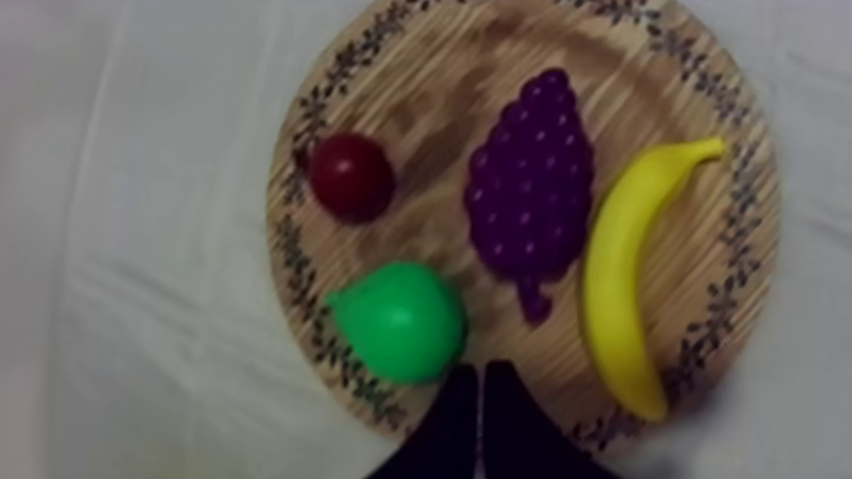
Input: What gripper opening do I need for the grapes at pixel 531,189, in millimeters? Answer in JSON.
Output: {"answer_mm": 66}
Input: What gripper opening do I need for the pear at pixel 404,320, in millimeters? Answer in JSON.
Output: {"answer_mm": 67}
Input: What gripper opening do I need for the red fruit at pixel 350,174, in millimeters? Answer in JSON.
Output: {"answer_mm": 48}
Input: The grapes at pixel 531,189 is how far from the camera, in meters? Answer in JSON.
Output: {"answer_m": 0.285}
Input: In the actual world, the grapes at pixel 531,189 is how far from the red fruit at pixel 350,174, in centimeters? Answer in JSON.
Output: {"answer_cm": 10.8}
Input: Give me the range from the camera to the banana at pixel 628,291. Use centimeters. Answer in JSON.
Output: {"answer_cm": 28.9}
